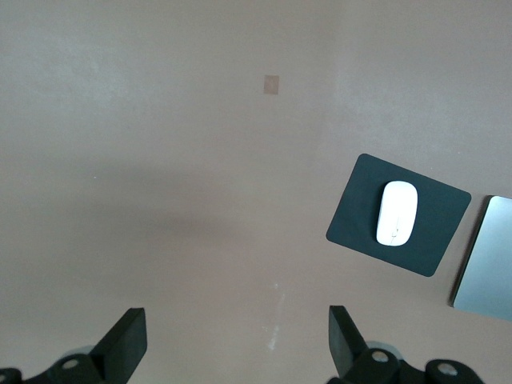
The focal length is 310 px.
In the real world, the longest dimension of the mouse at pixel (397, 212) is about 11.2 centimetres.
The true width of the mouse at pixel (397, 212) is 6.0 centimetres.
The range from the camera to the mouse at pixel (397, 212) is 50.7 centimetres.
